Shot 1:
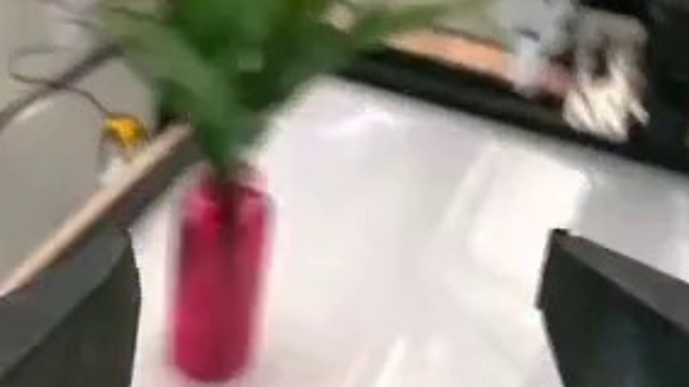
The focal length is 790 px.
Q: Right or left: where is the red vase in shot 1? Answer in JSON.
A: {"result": "left"}
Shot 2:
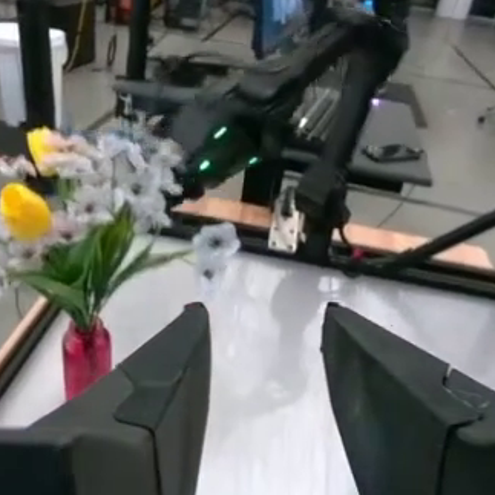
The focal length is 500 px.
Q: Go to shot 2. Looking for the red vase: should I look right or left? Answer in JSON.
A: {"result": "left"}
